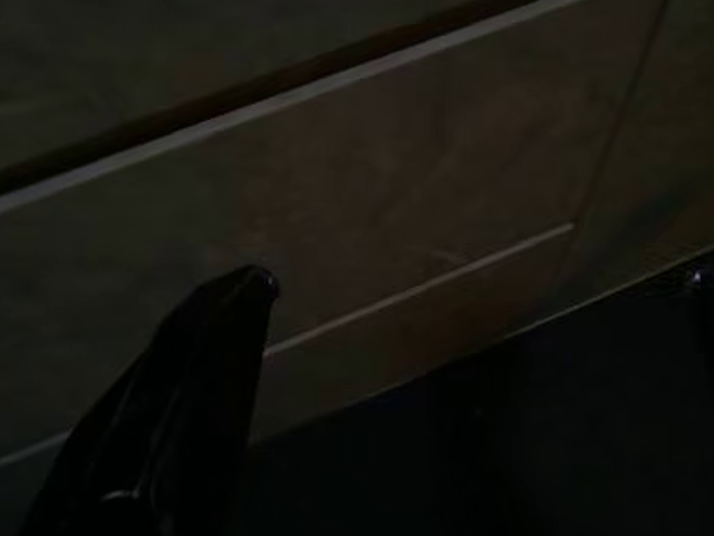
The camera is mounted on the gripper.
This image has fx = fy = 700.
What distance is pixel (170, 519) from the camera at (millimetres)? approximately 74 mm
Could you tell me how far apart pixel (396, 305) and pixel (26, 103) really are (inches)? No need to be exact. approximately 13 in
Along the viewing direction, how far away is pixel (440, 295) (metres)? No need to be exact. approximately 0.54 m
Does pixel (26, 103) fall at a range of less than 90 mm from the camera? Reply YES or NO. NO
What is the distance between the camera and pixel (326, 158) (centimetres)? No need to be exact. approximately 31 cm
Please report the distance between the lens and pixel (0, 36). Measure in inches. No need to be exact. approximately 8 in
